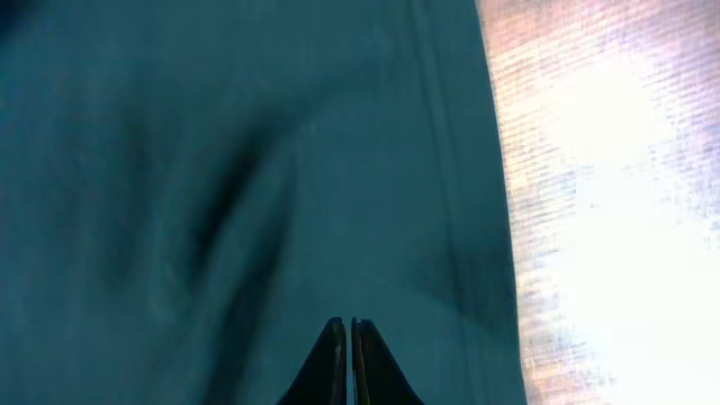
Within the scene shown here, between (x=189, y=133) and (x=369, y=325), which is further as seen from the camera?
(x=189, y=133)

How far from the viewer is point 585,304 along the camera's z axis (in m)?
0.123

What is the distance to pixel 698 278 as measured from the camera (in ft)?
0.386

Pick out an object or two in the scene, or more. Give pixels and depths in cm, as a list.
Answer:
- shirt (225, 169): 13.0 cm

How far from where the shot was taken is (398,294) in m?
0.130

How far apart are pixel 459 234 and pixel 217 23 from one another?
10.6cm

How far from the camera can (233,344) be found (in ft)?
0.470

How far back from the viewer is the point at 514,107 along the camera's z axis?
113 mm

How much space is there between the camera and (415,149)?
0.119 m

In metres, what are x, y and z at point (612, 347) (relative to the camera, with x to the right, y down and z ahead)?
(0.089, 0.051, 0.125)

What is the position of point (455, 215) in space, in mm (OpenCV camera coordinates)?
(33, 5, 122)

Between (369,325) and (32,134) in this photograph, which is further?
(32,134)

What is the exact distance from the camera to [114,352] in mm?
152

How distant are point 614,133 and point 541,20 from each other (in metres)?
0.041

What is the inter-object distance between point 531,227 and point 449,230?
27mm

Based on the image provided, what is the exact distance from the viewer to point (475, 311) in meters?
0.128

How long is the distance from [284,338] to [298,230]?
0.144 feet

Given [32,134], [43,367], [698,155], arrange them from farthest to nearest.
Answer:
[43,367], [32,134], [698,155]
